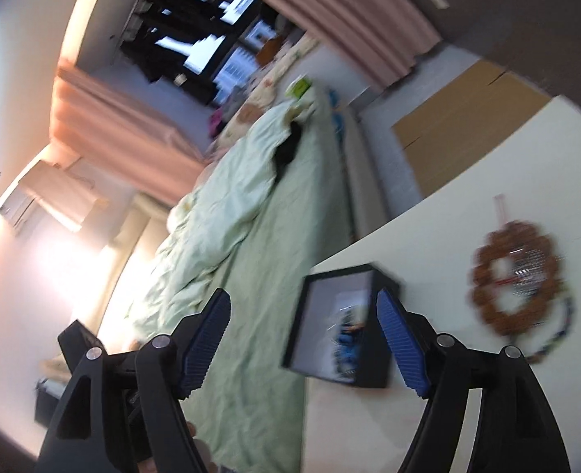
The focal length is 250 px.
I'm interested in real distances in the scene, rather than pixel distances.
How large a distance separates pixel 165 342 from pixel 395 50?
5.528 ft

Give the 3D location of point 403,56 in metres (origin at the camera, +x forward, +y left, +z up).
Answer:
(1.135, -0.677, 1.093)

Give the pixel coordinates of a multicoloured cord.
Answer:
[559, 335]

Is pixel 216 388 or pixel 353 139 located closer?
pixel 216 388

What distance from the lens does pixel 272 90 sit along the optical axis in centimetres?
153.7

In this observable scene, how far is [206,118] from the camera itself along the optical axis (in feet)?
8.168

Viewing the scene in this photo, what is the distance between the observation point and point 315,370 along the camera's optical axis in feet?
0.832

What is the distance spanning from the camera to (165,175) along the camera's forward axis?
83.03 inches

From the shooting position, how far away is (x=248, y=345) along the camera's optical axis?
0.452 metres

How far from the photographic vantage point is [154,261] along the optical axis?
1.430 meters

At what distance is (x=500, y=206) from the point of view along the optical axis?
0.186m

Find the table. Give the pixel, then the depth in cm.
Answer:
(487, 168), 21.3 cm

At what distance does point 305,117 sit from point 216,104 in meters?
2.215

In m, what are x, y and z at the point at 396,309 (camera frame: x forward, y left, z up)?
(0.096, -0.044, -0.031)

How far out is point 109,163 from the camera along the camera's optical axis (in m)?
1.963

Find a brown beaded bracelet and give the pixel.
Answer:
(515, 287)

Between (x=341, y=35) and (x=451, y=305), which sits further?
(x=341, y=35)

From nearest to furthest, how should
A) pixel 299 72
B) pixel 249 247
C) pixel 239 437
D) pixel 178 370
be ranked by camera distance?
pixel 178 370 → pixel 239 437 → pixel 249 247 → pixel 299 72

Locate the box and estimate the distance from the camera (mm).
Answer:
(378, 370), 203 mm

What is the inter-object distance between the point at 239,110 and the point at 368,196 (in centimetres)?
140.6

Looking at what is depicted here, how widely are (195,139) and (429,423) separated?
2.569m
